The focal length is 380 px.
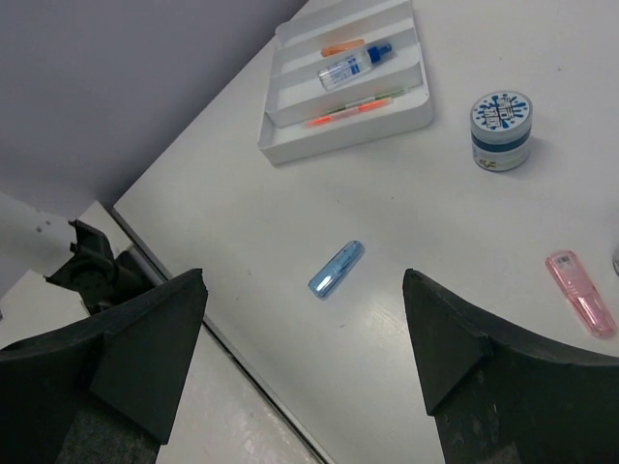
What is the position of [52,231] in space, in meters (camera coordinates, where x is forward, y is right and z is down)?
(0.450, -0.318, 0.003)

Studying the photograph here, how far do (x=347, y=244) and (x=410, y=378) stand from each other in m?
0.18

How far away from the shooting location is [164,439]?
113 mm

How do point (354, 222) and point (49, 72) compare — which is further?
point (49, 72)

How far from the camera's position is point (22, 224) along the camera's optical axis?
0.42 metres

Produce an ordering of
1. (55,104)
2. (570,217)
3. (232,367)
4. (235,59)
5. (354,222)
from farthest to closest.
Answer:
1. (235,59)
2. (55,104)
3. (354,222)
4. (232,367)
5. (570,217)

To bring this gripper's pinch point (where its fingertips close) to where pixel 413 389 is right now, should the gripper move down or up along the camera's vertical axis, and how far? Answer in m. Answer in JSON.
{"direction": "down", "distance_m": 0.141}

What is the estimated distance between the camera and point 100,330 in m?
0.09

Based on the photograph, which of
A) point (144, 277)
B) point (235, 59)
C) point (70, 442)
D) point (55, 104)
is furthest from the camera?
point (235, 59)

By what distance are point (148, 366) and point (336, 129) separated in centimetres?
48.5

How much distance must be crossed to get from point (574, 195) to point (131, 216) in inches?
27.60

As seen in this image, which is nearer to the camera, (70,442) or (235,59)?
(70,442)

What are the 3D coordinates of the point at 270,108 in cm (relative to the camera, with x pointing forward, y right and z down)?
(65.9, -8.3, -21.0)

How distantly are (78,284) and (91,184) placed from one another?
344mm

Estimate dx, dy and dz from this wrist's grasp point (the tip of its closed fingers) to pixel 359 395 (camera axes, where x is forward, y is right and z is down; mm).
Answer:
(246, 49, 155)

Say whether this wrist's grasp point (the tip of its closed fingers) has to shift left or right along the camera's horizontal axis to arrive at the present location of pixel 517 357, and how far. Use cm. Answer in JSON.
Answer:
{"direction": "right", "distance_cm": 4.1}

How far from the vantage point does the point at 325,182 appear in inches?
22.00

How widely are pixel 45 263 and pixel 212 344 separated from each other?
0.22 metres

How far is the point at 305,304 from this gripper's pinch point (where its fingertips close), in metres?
0.33

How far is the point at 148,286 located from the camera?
1.896 feet

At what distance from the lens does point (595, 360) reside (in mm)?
64

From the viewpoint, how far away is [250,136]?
2.243 ft

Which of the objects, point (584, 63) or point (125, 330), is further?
point (584, 63)

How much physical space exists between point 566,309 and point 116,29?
2.611 feet

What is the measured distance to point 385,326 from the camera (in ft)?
1.38

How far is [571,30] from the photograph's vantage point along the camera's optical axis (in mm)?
518

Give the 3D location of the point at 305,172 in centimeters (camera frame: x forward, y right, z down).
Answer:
(58.6, -2.0, -8.8)
